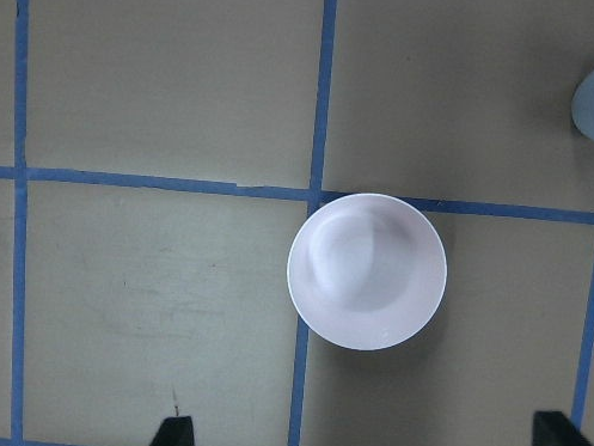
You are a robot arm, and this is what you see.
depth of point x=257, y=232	455 millimeters.
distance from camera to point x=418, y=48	429 millimeters.
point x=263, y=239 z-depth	456 millimeters.
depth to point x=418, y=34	428 millimeters.
